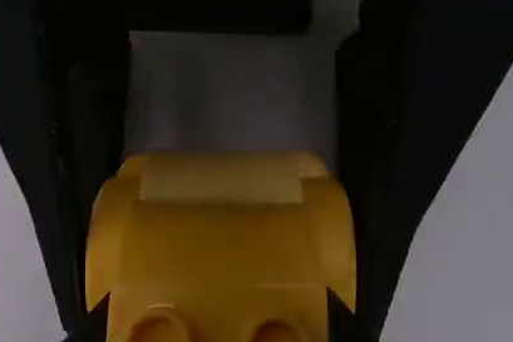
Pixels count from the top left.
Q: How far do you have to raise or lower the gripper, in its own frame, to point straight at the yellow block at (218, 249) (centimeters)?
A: up 2.1 cm
